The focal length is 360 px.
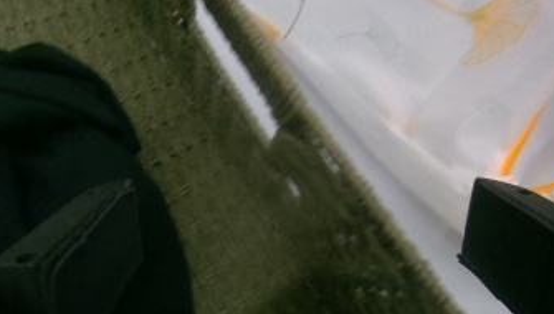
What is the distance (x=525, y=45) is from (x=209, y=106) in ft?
1.190

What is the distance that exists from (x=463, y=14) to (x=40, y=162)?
0.411 m

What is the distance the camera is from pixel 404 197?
27.8cm

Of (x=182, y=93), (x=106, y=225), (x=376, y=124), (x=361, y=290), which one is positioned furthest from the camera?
(x=376, y=124)

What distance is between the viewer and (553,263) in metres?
0.071

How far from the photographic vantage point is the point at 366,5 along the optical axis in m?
0.344

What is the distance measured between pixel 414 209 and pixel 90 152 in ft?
0.757

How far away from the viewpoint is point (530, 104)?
0.362 m

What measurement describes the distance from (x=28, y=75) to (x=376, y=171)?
228 mm

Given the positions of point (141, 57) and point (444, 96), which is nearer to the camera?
point (141, 57)

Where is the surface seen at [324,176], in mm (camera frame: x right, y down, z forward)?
(19, 8, 146)

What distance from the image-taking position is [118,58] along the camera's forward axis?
0.244m

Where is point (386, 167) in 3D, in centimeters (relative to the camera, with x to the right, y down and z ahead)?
(8.5, 0.9, 28.4)

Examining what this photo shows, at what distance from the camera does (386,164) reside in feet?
0.935

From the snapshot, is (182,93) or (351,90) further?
(351,90)

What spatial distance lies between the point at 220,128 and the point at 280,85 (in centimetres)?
9.8

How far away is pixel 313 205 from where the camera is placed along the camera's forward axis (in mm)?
170

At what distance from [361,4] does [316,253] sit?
25.1 cm

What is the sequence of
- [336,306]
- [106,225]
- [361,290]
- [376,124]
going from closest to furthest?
1. [106,225]
2. [361,290]
3. [336,306]
4. [376,124]

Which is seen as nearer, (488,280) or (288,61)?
(488,280)

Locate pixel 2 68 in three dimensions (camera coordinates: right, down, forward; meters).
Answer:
(-0.116, -0.037, 0.148)

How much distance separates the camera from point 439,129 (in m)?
0.314

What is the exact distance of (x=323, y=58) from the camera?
0.999 ft
